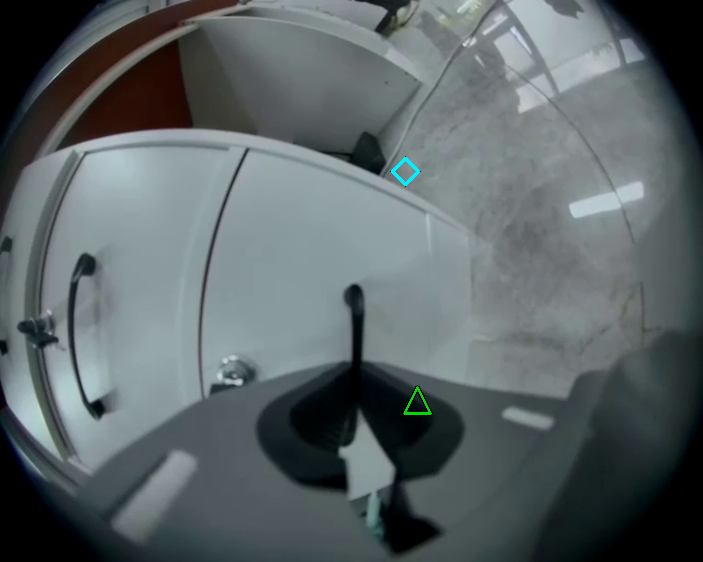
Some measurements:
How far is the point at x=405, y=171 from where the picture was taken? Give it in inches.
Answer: about 14 inches
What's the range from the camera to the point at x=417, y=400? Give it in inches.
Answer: about 2 inches
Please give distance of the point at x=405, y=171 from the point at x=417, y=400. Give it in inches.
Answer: about 17 inches
